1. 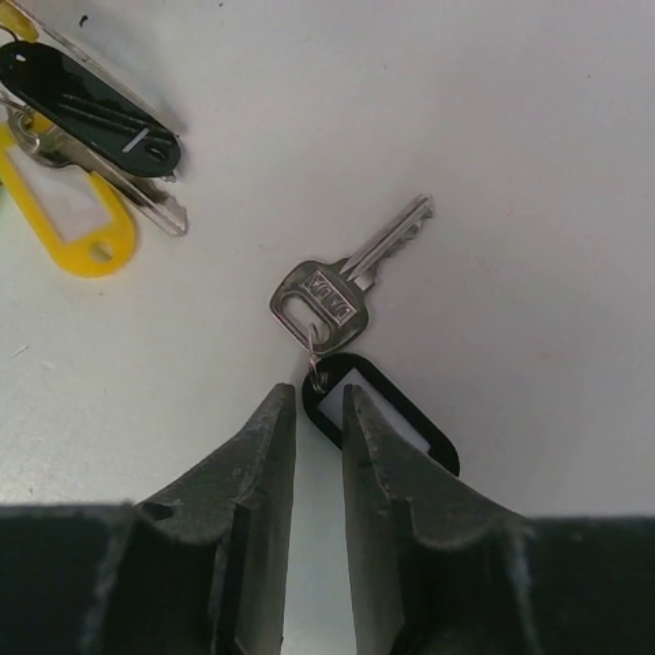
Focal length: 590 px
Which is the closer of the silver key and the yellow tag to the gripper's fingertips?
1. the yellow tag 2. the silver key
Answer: 2. the silver key
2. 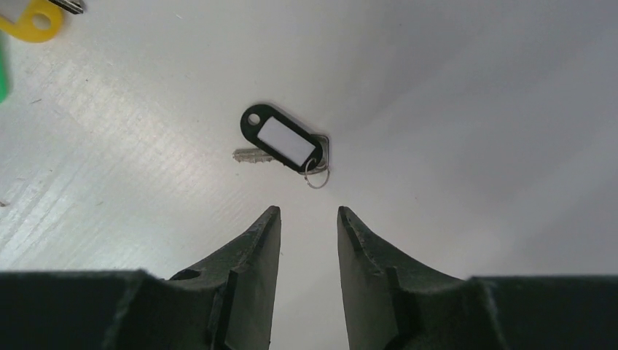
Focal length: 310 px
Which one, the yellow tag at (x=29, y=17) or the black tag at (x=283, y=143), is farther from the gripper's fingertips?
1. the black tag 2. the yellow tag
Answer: 2. the yellow tag
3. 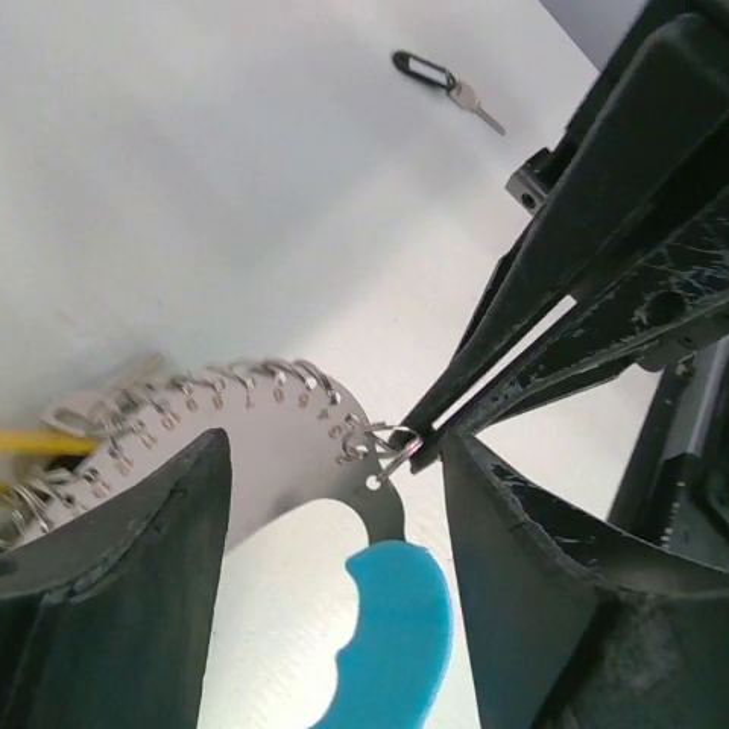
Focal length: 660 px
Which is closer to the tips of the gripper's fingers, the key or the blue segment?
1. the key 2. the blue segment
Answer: 2. the blue segment
